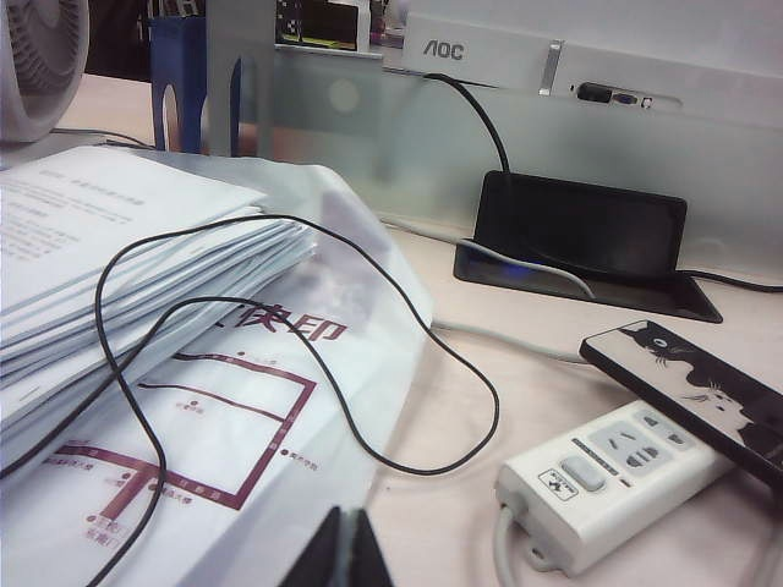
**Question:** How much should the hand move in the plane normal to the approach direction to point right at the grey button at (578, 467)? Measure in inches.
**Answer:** The alignment correction needed for the grey button at (578, 467) in the gripper's frame is 3.9 inches to the right and 5.6 inches down.

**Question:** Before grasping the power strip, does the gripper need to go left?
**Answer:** No.

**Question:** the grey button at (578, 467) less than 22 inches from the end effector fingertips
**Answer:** Yes.

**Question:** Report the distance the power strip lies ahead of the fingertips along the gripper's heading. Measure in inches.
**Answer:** In the pointing direction, the distance still to close between the jaws and the power strip is 5.4 inches.

